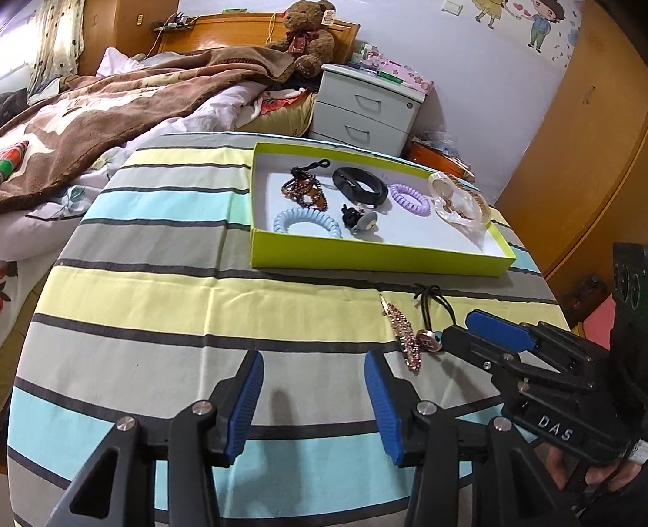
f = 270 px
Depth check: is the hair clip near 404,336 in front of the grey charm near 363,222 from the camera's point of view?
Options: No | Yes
Yes
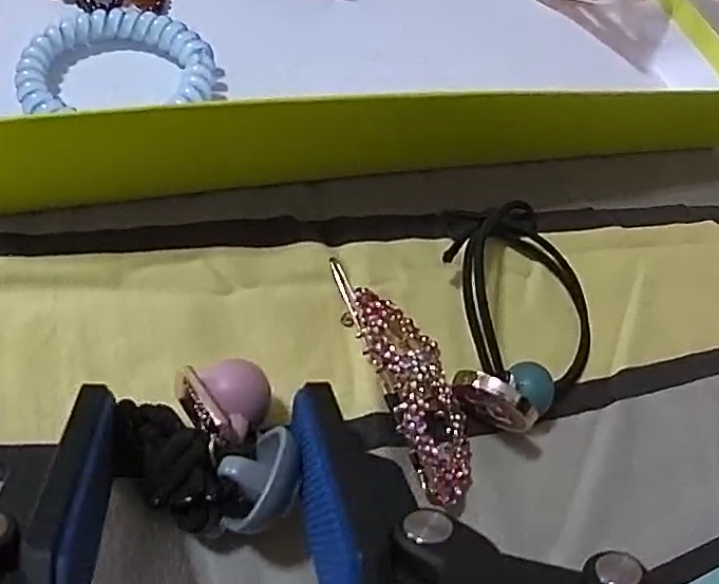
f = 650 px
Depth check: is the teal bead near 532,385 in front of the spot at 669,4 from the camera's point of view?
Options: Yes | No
Yes
